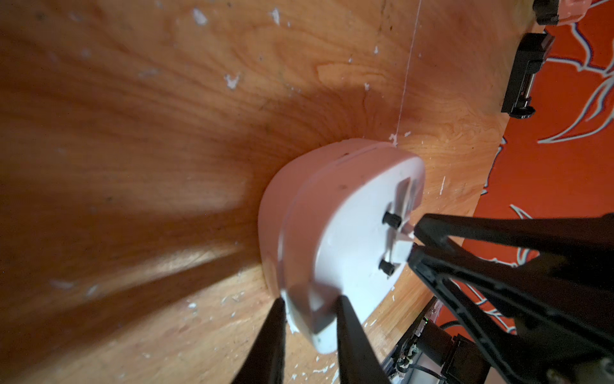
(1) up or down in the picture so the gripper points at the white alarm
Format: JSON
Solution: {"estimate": "up"}
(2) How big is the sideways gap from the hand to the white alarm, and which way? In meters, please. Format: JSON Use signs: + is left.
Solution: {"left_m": -0.009}
